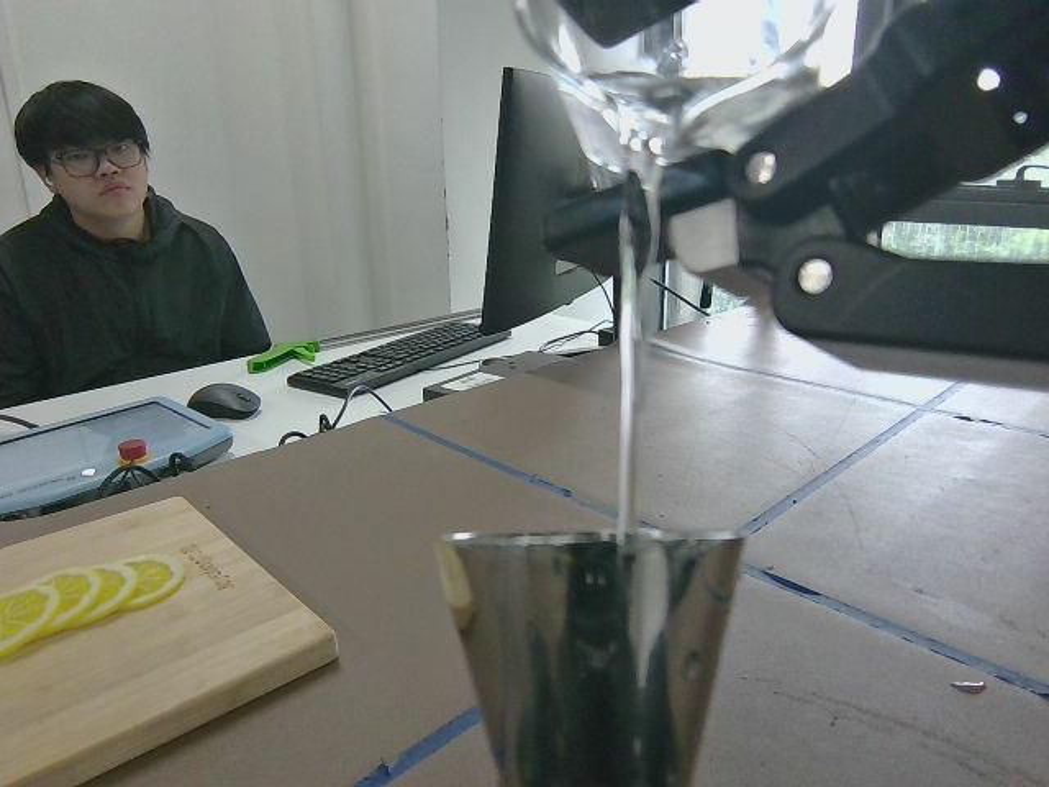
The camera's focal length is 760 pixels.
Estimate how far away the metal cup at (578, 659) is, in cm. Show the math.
Actual size ≈ 3.4 cm
Edge pixels: (467, 659), (717, 659)
Size in the image = 717 − 467 = 250 px
Distance = focal length × actual size ÷ size in the image = 760 × 3.4 ÷ 250 = 10.3 cm
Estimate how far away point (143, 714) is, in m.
0.36
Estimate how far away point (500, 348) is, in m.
1.43
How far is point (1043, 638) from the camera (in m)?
0.43
